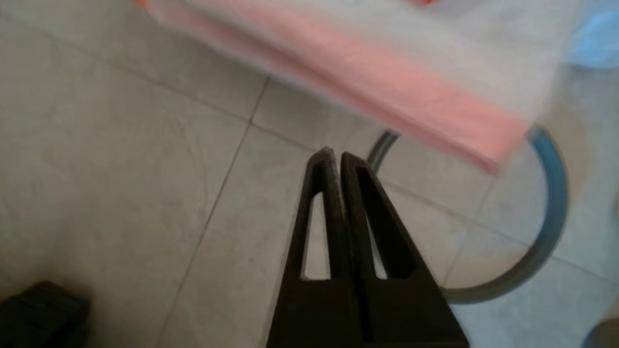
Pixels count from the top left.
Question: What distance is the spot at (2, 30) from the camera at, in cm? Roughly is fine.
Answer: Its depth is about 42 cm.

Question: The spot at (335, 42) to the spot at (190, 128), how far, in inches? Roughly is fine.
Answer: About 12 in apart.

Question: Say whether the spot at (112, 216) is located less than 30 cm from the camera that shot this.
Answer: No

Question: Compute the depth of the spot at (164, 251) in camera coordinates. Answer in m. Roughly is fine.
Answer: Depth: 0.46 m.

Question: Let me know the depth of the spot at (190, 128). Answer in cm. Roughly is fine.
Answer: It's about 44 cm away.

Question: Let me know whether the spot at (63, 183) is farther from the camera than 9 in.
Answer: Yes

